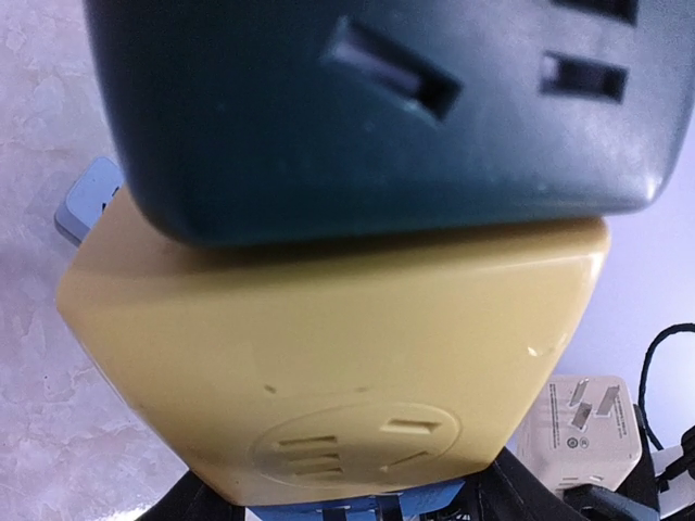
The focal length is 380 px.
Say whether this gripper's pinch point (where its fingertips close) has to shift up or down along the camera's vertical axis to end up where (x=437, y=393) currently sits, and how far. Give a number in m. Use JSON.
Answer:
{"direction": "up", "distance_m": 0.034}

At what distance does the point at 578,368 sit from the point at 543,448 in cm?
66.9

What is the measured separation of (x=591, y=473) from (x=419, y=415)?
15.5 centimetres

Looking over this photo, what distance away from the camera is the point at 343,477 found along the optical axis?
2.43 inches

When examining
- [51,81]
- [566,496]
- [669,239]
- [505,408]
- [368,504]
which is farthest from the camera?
[669,239]

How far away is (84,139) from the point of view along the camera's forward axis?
201 millimetres

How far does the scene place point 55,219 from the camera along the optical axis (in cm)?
18.0

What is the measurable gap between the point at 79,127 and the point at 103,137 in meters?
0.020

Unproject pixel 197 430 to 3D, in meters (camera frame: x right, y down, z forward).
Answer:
(-0.021, 0.023, 0.047)

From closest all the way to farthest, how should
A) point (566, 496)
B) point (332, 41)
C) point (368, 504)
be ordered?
point (332, 41) < point (368, 504) < point (566, 496)

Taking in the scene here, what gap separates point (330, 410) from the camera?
4.5cm

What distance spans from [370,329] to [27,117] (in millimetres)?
254

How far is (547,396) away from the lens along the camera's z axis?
165 mm

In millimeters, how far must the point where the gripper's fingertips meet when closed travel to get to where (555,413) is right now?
118

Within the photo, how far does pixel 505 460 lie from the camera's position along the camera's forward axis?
0.073 meters

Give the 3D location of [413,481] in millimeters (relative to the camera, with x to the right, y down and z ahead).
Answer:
(13, 45, 69)

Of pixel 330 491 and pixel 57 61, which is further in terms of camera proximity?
pixel 57 61

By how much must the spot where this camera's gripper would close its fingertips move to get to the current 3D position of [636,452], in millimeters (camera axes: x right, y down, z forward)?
(133, 38, 34)

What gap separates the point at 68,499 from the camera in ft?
0.476

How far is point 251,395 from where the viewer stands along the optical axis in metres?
0.042

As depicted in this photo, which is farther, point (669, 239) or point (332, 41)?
point (669, 239)

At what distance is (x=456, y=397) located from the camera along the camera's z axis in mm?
46

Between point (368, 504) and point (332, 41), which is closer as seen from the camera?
point (332, 41)

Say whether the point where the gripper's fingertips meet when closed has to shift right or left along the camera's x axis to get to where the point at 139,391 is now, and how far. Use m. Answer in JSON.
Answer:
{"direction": "left", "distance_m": 0.027}

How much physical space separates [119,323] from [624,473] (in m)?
0.206

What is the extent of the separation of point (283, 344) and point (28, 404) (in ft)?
0.683

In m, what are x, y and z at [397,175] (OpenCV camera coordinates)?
(0.004, -0.007, 0.031)
